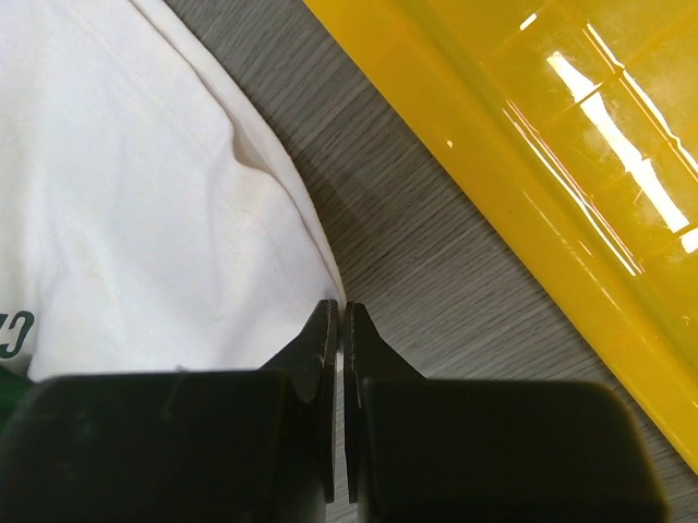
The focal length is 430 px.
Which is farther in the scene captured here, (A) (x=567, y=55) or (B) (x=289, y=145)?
(B) (x=289, y=145)

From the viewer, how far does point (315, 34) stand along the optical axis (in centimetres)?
14.8

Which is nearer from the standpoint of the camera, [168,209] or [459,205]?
[459,205]

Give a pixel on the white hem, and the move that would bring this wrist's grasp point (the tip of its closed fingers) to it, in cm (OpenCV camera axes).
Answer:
(132, 196), offset (-9.6, -4.7, 4.3)

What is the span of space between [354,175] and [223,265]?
7.2cm

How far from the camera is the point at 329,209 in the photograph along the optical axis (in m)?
0.169

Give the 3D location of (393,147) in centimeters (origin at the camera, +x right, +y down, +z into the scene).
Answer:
(1.5, -4.1, 15.4)

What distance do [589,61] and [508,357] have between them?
0.108 meters

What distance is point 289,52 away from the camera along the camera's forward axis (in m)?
0.153

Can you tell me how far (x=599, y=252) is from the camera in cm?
14.4

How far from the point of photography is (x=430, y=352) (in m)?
0.179

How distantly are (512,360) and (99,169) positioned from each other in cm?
19.8

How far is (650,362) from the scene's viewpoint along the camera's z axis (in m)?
0.095

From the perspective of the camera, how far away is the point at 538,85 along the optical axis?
13.3 cm

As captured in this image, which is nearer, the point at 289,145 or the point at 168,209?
the point at 289,145

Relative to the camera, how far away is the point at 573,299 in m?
0.095

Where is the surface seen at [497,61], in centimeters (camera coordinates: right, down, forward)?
(4.6, -6.3, 13.4)
